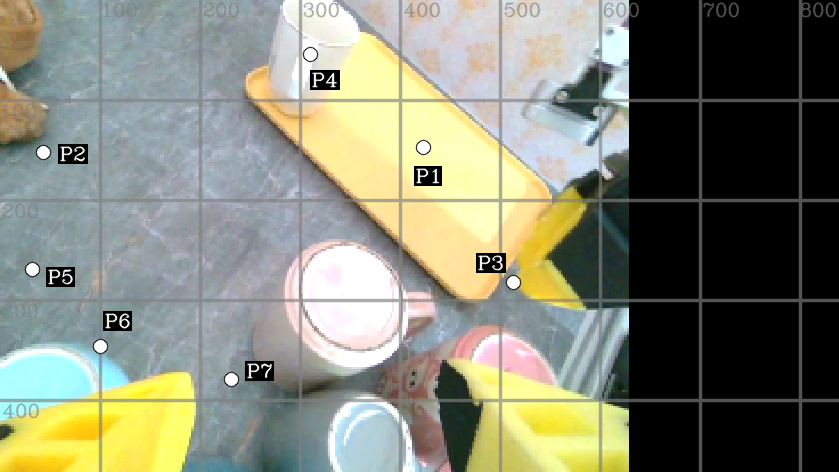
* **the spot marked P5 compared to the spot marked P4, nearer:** The spot marked P5.
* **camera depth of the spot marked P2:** 35 centimetres.
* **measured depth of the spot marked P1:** 52 centimetres.
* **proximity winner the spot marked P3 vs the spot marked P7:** The spot marked P7.
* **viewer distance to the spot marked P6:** 29 centimetres.
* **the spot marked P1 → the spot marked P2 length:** 43 centimetres.
